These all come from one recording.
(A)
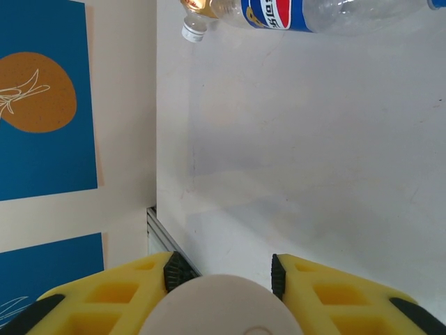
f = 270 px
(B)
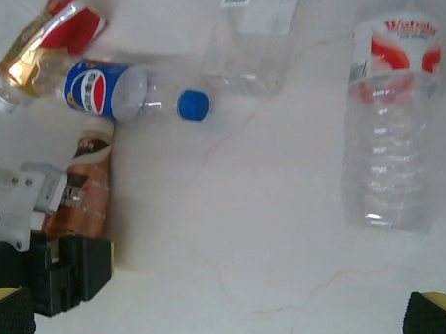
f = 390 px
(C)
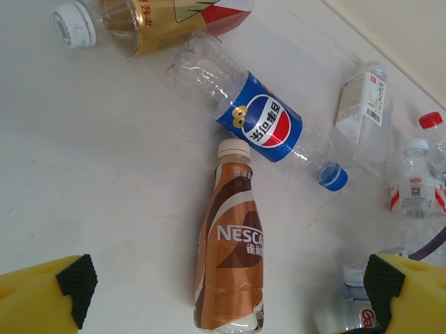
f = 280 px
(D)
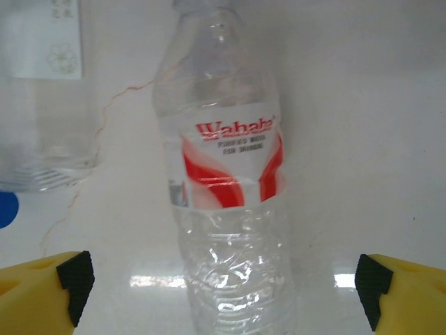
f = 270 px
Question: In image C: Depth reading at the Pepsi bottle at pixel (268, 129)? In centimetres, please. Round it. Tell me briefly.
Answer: Maybe 26 cm.

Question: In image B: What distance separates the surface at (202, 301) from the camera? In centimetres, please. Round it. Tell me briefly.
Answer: 35 cm.

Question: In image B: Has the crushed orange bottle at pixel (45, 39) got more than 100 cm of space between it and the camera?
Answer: No.

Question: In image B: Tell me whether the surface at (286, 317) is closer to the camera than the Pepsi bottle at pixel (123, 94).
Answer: Yes.

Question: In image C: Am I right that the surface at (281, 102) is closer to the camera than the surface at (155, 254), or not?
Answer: No.

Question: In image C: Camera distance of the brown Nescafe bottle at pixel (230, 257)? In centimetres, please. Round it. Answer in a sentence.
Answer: The depth is 21 cm.

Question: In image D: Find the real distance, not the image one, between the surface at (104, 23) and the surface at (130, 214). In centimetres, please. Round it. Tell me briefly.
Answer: 13 cm

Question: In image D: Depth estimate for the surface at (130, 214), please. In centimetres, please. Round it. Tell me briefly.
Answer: About 21 cm from the camera.

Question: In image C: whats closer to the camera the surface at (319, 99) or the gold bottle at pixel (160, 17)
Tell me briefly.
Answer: The gold bottle at pixel (160, 17), it seems.

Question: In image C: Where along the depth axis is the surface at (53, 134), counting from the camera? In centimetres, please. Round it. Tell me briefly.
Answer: Depth: 21 cm.

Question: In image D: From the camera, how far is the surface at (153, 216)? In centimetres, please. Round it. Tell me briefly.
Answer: About 21 cm.

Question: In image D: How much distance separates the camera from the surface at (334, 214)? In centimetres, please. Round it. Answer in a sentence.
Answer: I'd say 18 cm.

